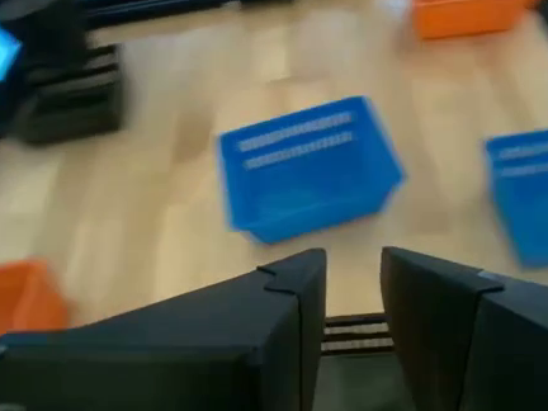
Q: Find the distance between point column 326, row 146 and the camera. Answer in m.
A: roughly 0.438 meters
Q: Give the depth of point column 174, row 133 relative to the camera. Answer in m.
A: roughly 0.519 meters
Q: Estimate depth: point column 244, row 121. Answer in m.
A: roughly 0.508 meters
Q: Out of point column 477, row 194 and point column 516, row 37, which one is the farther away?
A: point column 516, row 37
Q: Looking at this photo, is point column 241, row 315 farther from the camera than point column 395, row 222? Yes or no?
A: no
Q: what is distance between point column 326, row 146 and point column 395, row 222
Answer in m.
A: roughly 0.111 meters
